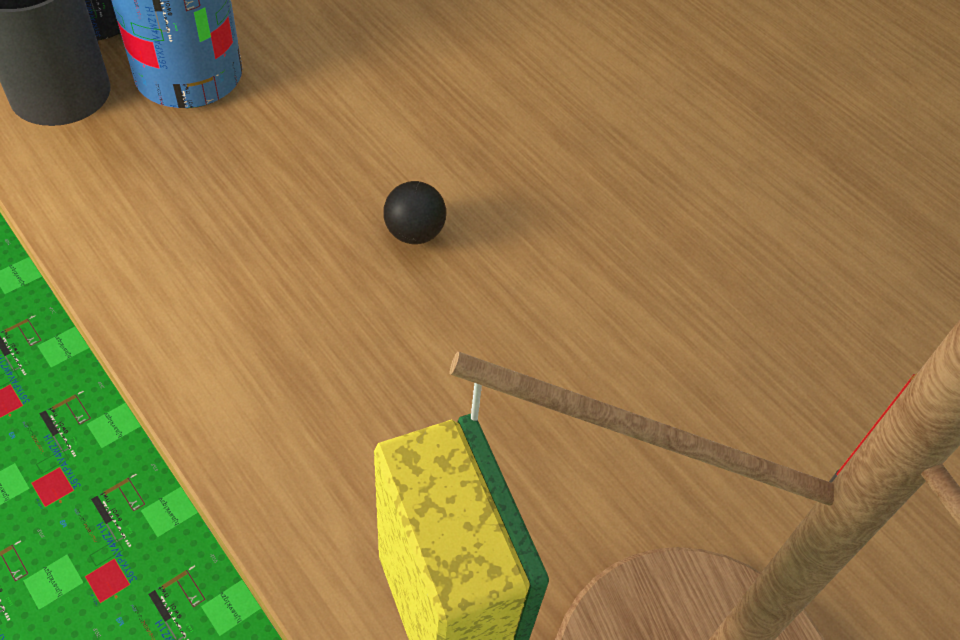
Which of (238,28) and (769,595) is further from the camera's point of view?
(238,28)

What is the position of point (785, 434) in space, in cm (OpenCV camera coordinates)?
(19.0, 7.1, 62.4)

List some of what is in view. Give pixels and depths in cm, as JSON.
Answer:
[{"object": "sponge", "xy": [454, 537], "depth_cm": 30.6}]

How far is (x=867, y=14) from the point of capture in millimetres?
872

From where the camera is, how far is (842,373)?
65.3cm

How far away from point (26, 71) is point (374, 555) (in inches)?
16.43

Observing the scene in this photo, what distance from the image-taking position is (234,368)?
0.627m

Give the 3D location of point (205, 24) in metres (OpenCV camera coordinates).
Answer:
(-0.191, -0.206, 0.699)

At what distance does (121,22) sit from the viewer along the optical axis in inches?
27.56

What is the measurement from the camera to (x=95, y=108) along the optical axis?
74.5cm

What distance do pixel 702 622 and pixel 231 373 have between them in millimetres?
314

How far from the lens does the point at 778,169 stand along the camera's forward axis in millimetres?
756

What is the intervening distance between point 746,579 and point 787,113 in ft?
1.314

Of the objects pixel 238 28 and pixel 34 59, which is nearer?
pixel 34 59

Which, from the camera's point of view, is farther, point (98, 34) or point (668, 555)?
point (98, 34)

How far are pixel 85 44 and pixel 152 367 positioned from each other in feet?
0.822

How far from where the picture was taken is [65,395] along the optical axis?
162.8 cm

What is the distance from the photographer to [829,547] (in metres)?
0.345
